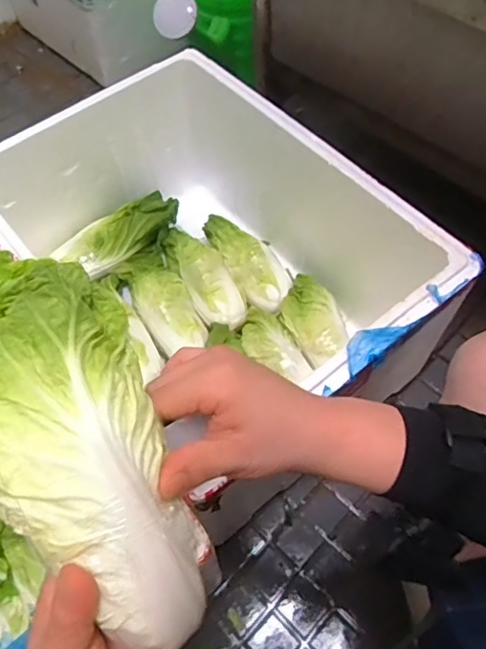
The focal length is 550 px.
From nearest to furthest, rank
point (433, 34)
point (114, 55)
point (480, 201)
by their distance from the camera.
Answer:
point (433, 34)
point (480, 201)
point (114, 55)

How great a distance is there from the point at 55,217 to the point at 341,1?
0.548m

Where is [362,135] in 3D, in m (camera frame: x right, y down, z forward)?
(0.198, -0.315, 0.920)

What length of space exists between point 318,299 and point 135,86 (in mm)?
455

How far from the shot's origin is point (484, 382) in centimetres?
42.9

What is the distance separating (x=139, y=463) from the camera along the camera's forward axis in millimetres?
269

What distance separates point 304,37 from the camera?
0.834 metres

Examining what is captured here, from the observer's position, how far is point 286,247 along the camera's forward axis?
40.02 inches

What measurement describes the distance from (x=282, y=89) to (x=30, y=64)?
2.605 ft

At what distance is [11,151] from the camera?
819 mm

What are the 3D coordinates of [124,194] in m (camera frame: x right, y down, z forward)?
(-0.217, -0.237, 1.000)

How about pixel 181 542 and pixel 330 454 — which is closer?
pixel 181 542

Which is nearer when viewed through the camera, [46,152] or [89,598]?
[89,598]

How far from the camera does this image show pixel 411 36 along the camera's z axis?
705 mm

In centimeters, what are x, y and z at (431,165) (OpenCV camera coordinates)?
(29.4, -24.8, 86.4)

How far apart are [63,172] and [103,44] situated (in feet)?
1.614

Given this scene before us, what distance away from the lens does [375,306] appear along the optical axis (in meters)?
0.916

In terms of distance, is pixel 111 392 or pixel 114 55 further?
pixel 114 55

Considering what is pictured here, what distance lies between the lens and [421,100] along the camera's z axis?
31.15 inches

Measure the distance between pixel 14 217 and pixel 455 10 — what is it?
0.669m

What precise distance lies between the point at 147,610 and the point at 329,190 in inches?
25.68

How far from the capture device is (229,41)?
3.896 feet

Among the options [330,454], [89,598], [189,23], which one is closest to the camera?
[89,598]
